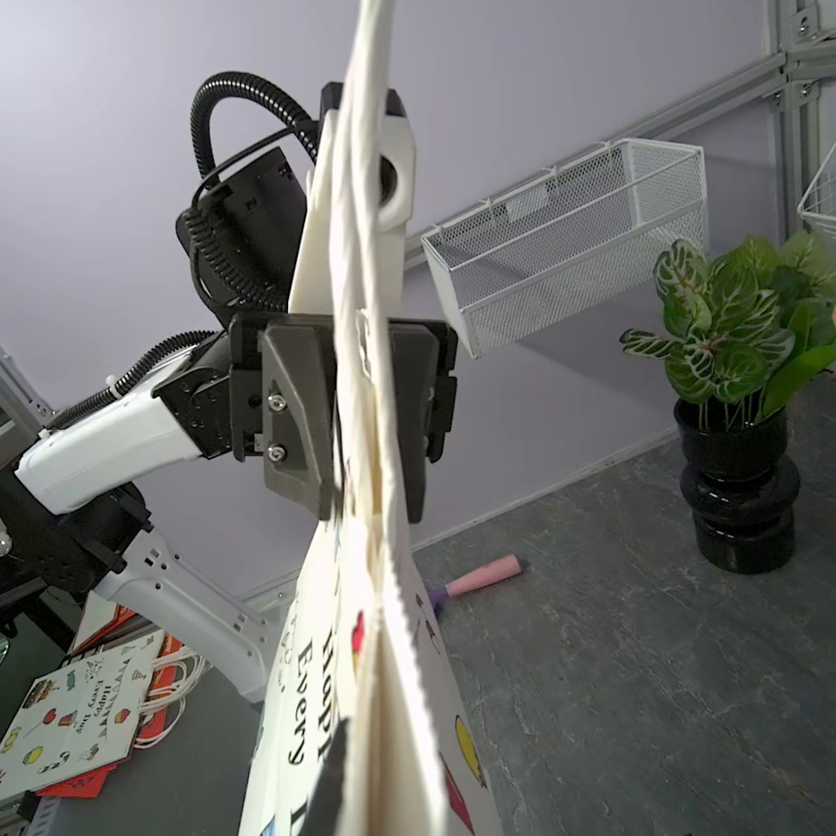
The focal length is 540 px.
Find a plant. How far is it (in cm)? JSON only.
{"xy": [756, 338], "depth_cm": 44.3}
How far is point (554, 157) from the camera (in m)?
0.649
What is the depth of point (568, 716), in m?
0.544
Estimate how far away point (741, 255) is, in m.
0.484
